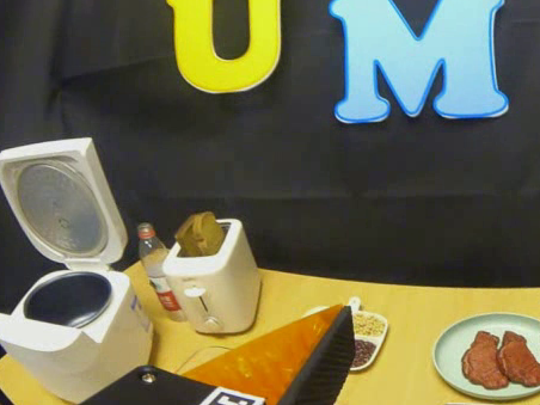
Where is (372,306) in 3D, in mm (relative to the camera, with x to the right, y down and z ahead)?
(175, 223, 683)

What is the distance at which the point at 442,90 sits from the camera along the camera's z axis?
652 millimetres

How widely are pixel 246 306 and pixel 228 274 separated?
8.7 centimetres

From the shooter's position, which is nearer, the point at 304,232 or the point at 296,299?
the point at 296,299

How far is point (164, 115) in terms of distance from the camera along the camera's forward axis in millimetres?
933

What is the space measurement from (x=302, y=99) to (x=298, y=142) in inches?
4.12

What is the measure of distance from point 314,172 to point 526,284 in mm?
555

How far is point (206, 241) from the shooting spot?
69.2 centimetres

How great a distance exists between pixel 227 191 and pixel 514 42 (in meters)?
0.744

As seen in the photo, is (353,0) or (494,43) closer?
(494,43)

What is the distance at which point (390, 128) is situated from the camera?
28.55 inches

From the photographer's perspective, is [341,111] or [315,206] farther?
[315,206]

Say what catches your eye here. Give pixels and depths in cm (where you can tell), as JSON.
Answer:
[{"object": "cooker", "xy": [68, 327]}, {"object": "white toaster", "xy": [214, 276], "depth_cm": 63.6}, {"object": "small bottle", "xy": [158, 286], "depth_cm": 70.4}]

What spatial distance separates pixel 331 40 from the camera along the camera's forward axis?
712 mm

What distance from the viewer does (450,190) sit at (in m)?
0.710

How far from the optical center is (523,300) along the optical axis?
557mm

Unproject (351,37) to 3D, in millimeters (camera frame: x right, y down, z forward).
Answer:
(143, -371, 693)

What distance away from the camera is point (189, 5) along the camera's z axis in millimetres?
792
